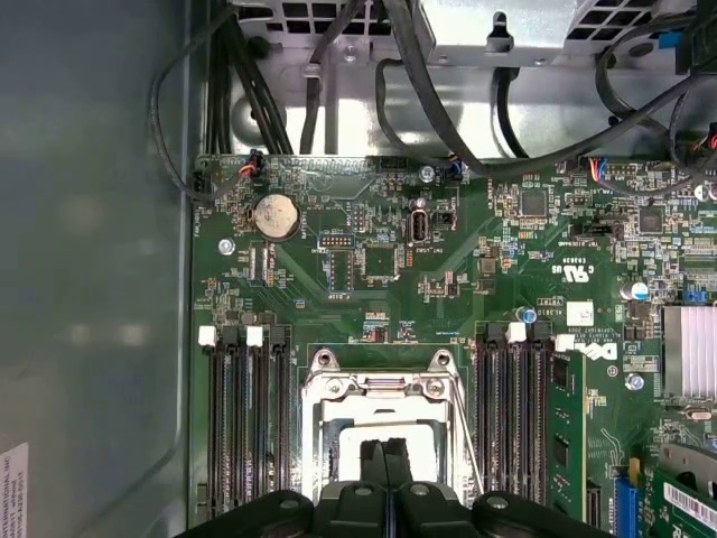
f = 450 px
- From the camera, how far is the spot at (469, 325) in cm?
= 21.2
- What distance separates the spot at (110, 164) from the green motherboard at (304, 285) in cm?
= 9.7
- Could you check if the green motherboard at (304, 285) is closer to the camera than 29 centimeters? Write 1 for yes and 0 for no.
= 1
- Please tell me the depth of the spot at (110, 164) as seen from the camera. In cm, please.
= 14.1
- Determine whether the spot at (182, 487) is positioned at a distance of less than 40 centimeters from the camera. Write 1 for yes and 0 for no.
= 1
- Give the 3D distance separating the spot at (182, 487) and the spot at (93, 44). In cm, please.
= 18.2
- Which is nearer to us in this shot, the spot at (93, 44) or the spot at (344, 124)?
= spot at (93, 44)
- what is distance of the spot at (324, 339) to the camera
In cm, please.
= 21.0
